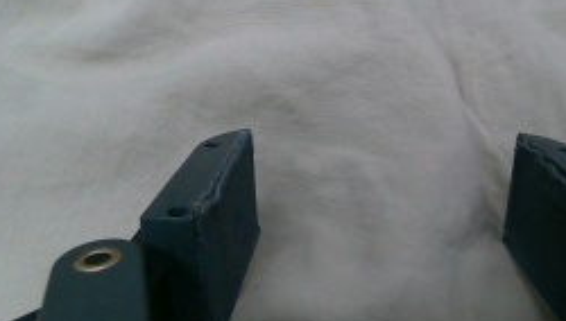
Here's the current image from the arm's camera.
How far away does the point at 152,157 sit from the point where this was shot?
It's roughly 106 mm from the lens.
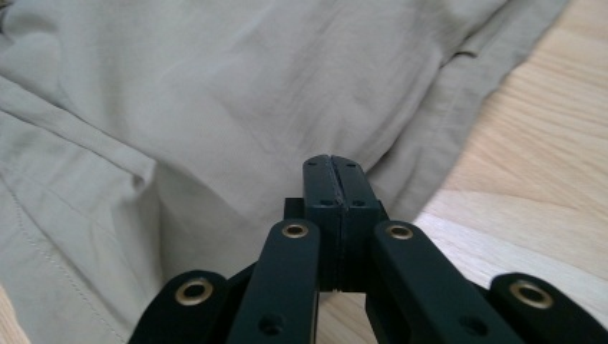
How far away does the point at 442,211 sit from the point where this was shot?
It's roughly 121 mm from the lens.
